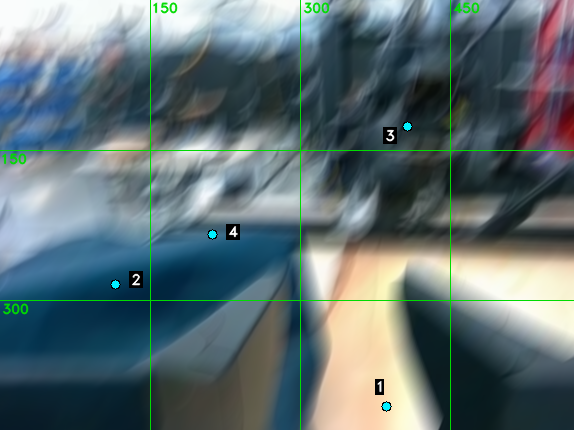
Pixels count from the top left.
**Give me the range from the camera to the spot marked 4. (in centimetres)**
31.6 cm

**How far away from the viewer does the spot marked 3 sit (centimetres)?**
38.6 cm

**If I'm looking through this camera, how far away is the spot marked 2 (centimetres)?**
28.1 cm

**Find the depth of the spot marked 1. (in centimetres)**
30.2 cm

